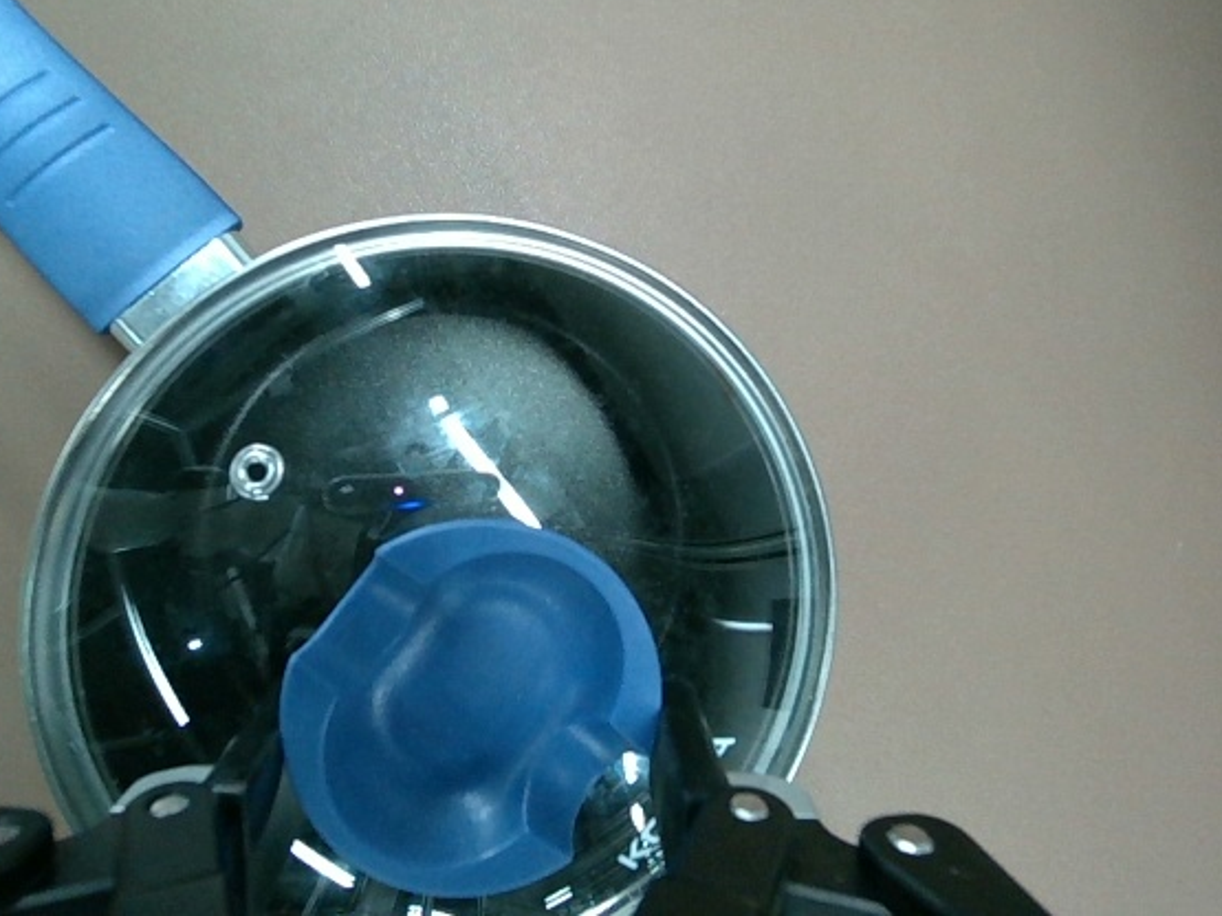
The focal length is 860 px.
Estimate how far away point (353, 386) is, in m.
0.210
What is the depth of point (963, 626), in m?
0.294
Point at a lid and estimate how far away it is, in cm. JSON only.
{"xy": [553, 366], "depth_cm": 21.7}
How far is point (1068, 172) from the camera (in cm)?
29.6
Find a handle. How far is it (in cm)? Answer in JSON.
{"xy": [38, 135], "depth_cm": 16.1}
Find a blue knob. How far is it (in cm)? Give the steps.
Pixel: (476, 707)
Edge pixels: (348, 860), (595, 555)
Size in pixels = sqrt((595 - 348)^2 + (860 - 555)^2) = 392 px
Real size ≈ 5.9 cm
Distance = focal length * real size / size in pixels = 860 * 5.9 / 392 = 12.9 cm
